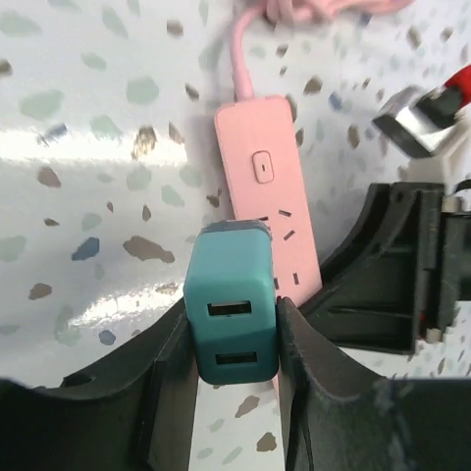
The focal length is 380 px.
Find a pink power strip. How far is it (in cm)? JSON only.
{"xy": [254, 128], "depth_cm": 21.9}
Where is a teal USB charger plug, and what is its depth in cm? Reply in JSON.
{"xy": [228, 285], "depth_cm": 10.8}
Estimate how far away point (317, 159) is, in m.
0.291
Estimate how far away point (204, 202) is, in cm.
23.6
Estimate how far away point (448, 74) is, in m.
0.395
